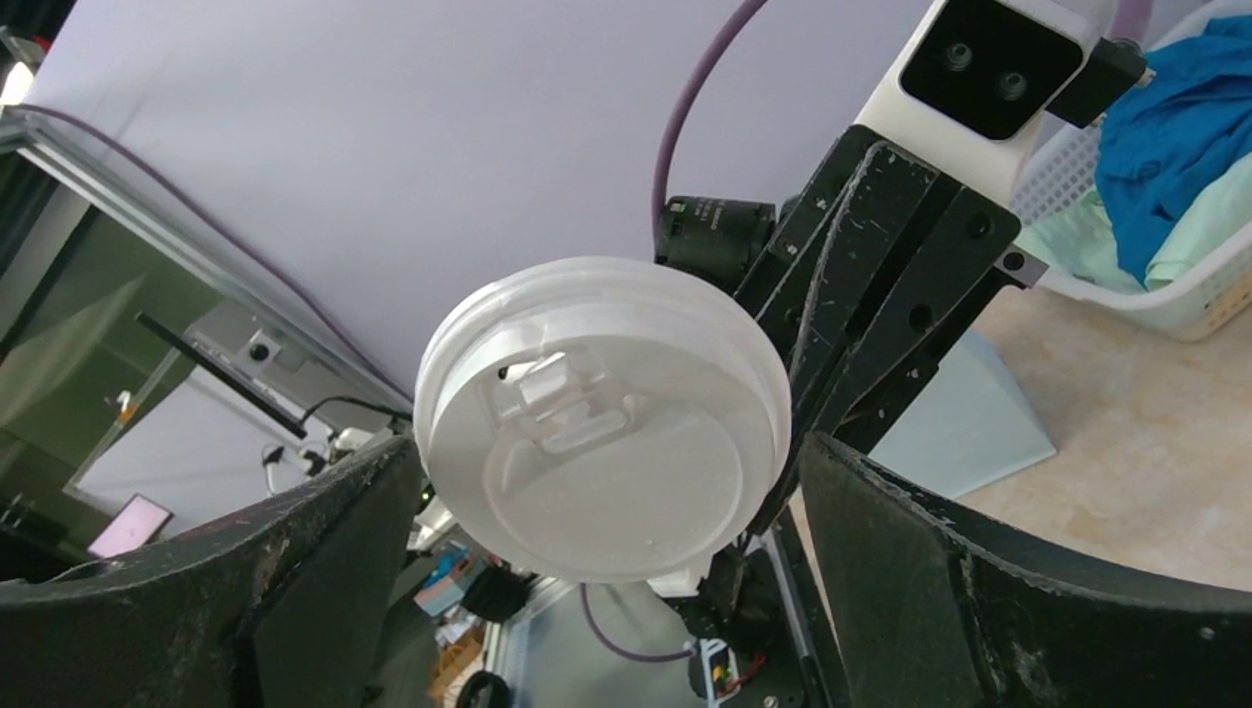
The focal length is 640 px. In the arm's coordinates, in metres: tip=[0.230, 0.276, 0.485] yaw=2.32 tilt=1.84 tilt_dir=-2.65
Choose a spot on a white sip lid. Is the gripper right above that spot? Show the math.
White sip lid: pixel (606, 456)
Spot straight below the gripper: (609, 446)
Gap right in the image ≈ 0.002 m
Gap up in the image ≈ -0.008 m
Image right, in the arm's axes = (cos(yaw), sin(yaw)) = (cos(2.32), sin(2.32)) = (-0.681, 0.732)
Image up, in the arm's axes = (-sin(yaw), cos(yaw)) = (-0.732, -0.681)
Move = gap right × image right + gap up × image up = 0.002 × (-0.681, 0.732) + (-0.008) × (-0.732, -0.681) = (0.004, 0.007) m
New position = tip + move = (0.230, 0.276) + (0.004, 0.007) = (0.234, 0.283) m
Length of the move = √(0.004² + 0.007²) = 0.008 m
Lined up (within 0.02 m)? 0.008 < 0.02, so yes
